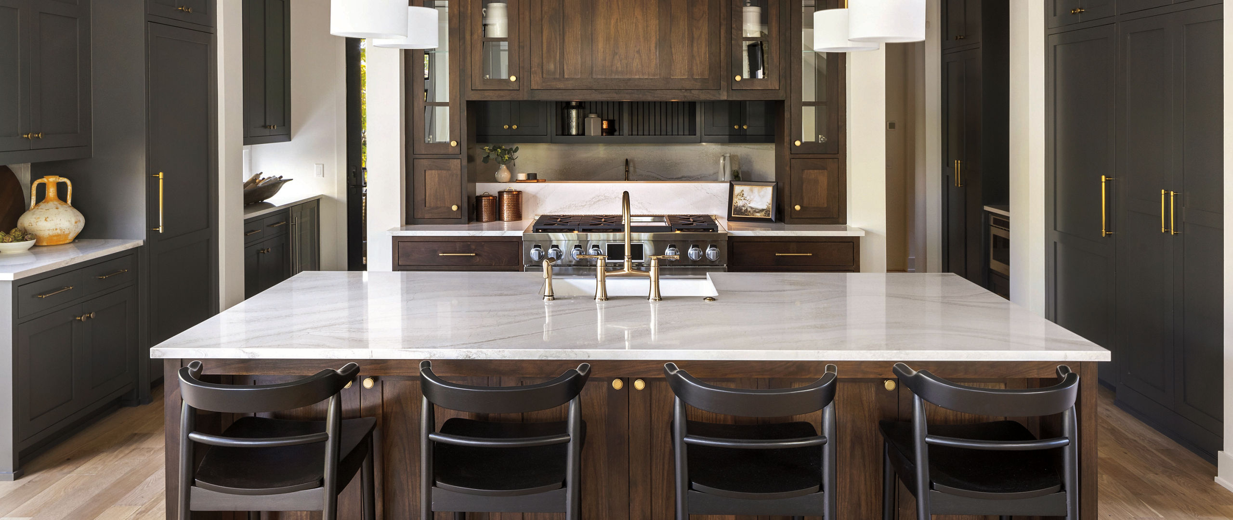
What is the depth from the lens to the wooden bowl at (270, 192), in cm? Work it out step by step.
Edge pixels: (243, 193), (292, 179)
True size across the view ≈ 35.3 cm
Apparent size = √((292 - 243)² + (193 - 179)²) = 51 px
Focal length ≈ 880 px
Distance = focal length × true size / apparent size = 880 × 35.3 / 51 = 609.1 cm
